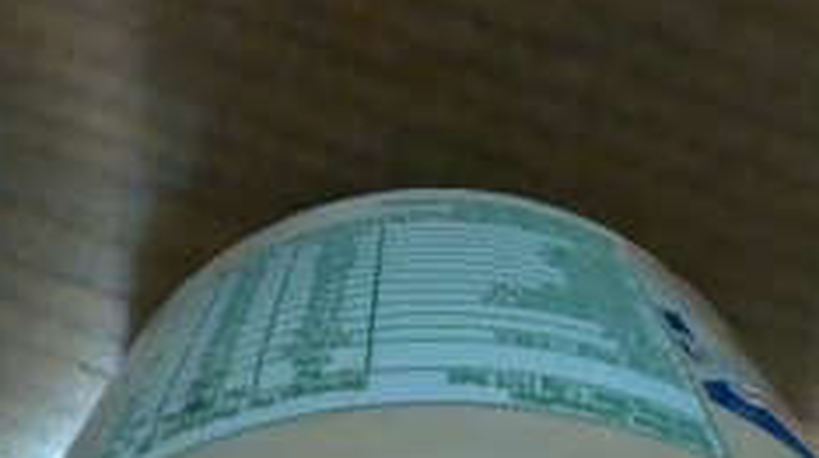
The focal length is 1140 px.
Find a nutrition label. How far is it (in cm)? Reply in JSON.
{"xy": [460, 298], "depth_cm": 8.3}
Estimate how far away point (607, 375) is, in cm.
7.4
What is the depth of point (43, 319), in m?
0.114
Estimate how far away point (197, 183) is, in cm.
10.8
